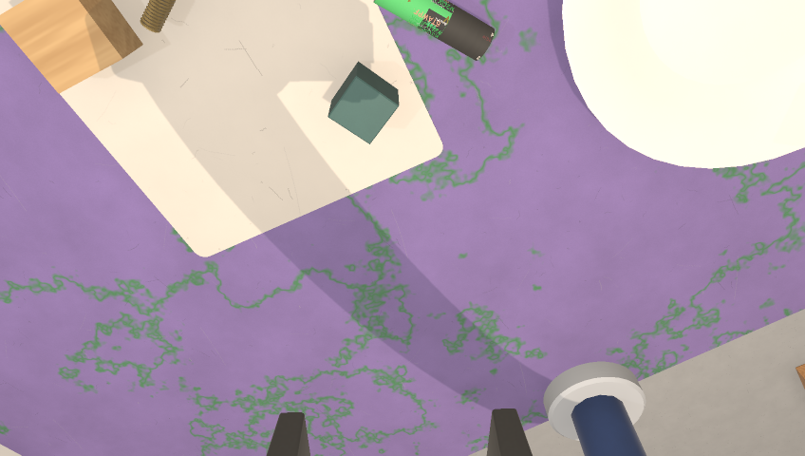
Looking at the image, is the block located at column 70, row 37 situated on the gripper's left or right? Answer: left
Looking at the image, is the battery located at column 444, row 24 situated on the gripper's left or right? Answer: right
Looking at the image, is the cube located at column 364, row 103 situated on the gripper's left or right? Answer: left
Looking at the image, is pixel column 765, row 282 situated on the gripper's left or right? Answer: right
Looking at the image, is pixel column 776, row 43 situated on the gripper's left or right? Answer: right
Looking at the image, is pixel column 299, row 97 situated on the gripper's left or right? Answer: left
